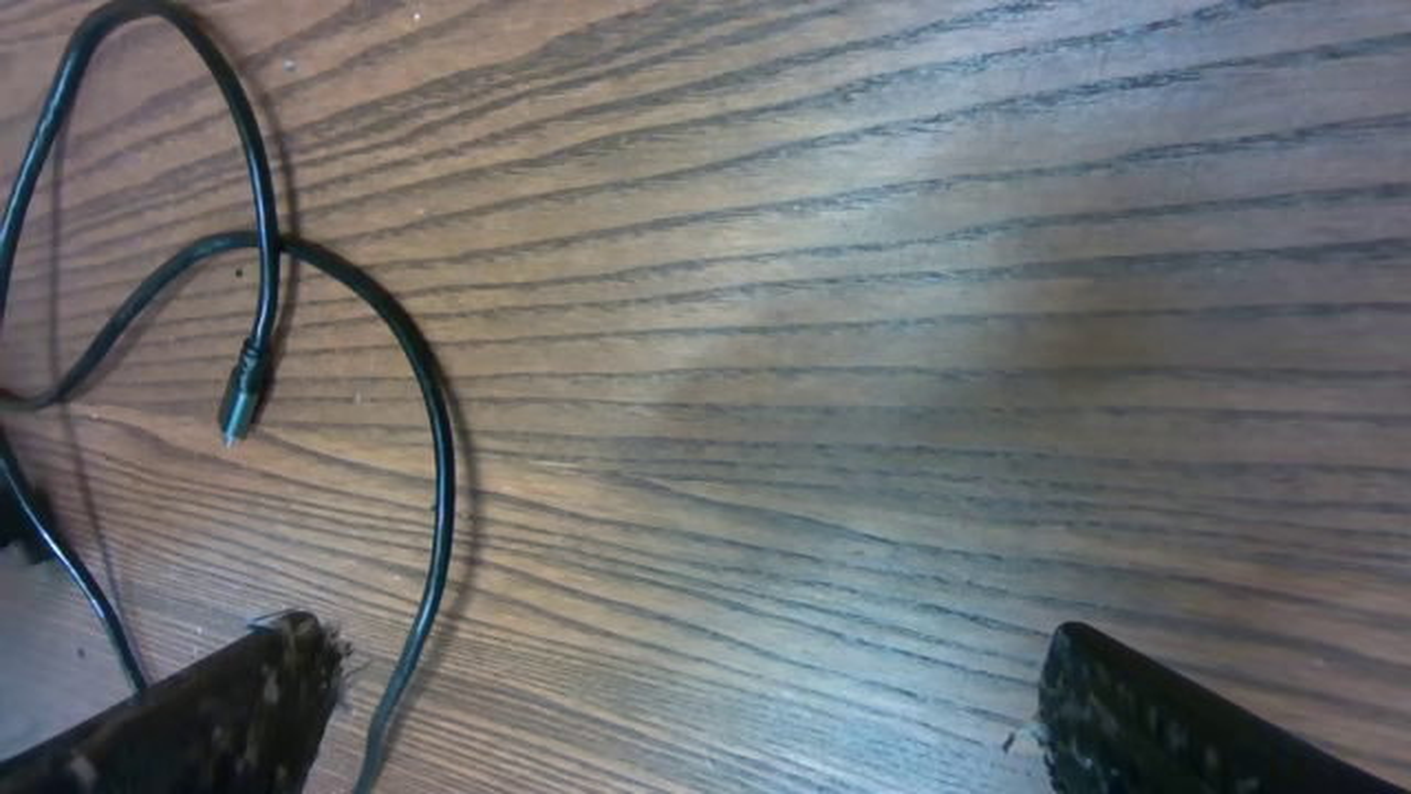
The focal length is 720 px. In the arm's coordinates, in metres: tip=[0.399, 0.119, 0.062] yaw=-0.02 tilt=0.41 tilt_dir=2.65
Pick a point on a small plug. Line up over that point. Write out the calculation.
Small plug: at (248, 384)
Going straight down, the gripper lands at: (816, 479)
Error right in the image ≈ -0.177 m
Error up in the image ≈ 0.005 m
Image right, in the arm's axes = (cos(yaw), sin(yaw)) = (cos(-0.02), sin(-0.02)) = (1.000, -0.020)
Image up, in the arm's axes = (-sin(yaw), cos(yaw)) = (0.020, 1.000)
Move = error right × image right + error up × image up = -0.177 × (1.000, -0.020) + 0.005 × (0.020, 1.000) = (-0.177, 0.009) m
New position = tip + move = (0.399, 0.119) + (-0.177, 0.009) = (0.222, 0.128) m
Length of the move = √((-0.177)² + 0.009²) = 0.177 m
Lined up before moving (within 0.02 m)? 0.177 ≥ 0.02, so no
